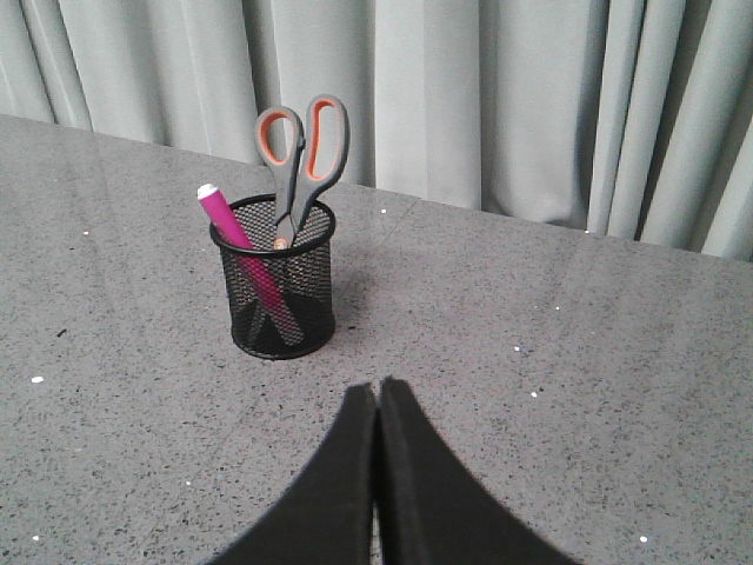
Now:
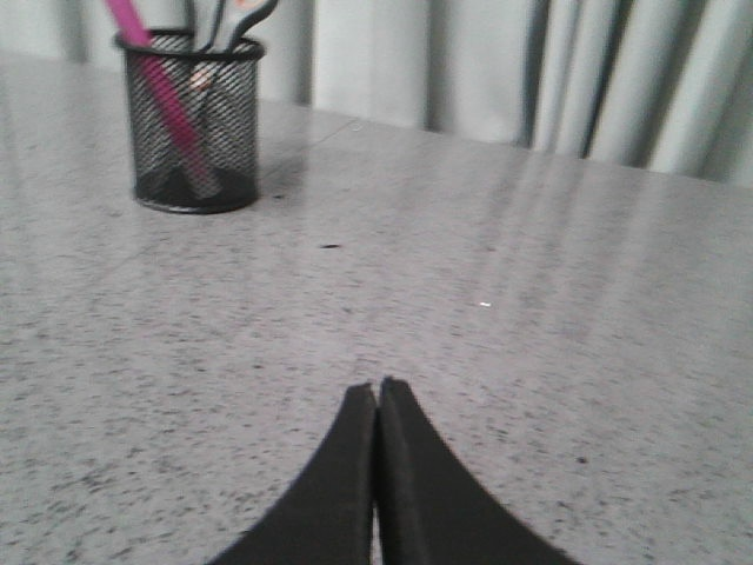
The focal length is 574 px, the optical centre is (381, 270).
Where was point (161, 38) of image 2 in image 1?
[246, 206]
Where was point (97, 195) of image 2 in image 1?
[204, 341]
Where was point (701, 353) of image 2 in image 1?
[723, 520]
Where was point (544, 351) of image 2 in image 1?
[583, 525]
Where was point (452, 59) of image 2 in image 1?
[506, 141]
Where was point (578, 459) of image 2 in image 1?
out of view
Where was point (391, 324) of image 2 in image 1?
hidden
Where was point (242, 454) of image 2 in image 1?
out of view
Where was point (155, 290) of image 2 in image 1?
[262, 461]
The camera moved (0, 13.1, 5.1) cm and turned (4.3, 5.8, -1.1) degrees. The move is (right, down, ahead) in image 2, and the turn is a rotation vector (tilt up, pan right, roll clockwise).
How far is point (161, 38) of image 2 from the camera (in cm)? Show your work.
Same point in image 1: (246, 206)
Lens distortion: small
With the camera's turn undone = (246, 206) rotated by (-4.3, -5.8, 1.1) degrees = (185, 245)
Parallax in y = 245 - 38 = 207 px
Pixels from centre = 245 - 270 = -25 px
Depth = (focal length * move down - pixels from centre * move ahead) / parallax = (574 * 13.1 - (-25) * 5.1) / 207 = (7519.4 - (-127.5)) / 207 = 7646.9 / 207 = 36.9 cm
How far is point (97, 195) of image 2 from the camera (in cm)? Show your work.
Same point in image 1: (204, 341)
Lens distortion: small
With the camera's turn undone = (204, 341) rotated by (-4.3, -5.8, 1.1) degrees = (134, 385)
Parallax in y = 385 - 195 = 190 px
Pixels from centre = 385 - 270 = 115 px
Depth = (focal length * move down - pixels from centre * move ahead) / parallax = (574 * 13.1 - 115 * 5.1) / 190 = (7519.4 - 586.5) / 190 = 6932.9 / 190 = 36.5 cm
